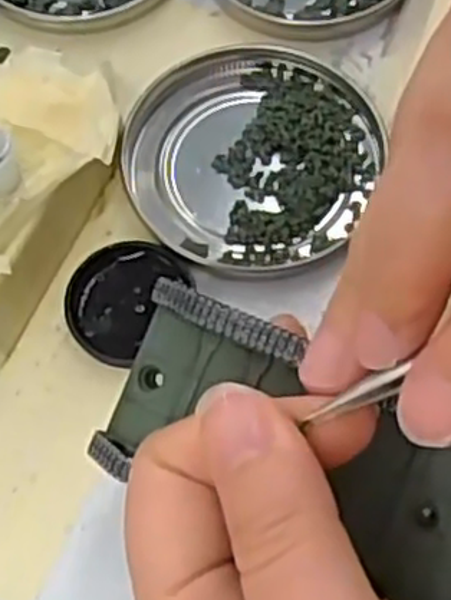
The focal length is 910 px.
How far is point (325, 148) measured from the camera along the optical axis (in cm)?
27.6

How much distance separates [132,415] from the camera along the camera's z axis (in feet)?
0.692

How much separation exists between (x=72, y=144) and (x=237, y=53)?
72 mm

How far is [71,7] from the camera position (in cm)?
30.9

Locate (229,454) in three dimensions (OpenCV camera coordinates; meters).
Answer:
(0.001, 0.027, 0.169)

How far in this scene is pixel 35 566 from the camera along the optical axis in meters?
0.238

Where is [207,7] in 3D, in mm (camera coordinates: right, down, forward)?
(-6, -101, 307)

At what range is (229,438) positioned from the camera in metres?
0.169

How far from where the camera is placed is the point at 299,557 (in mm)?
153

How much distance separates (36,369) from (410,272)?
0.139 meters

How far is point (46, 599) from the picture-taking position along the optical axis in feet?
0.773

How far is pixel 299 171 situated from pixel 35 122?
0.264 feet

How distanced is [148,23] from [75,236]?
86 millimetres

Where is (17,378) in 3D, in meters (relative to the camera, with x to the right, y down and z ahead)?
(-0.057, 0.021, 0.257)

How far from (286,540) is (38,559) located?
10.4 centimetres

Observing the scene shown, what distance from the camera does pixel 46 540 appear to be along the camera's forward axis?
241 mm

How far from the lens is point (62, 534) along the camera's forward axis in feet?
0.791

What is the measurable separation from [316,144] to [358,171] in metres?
0.016
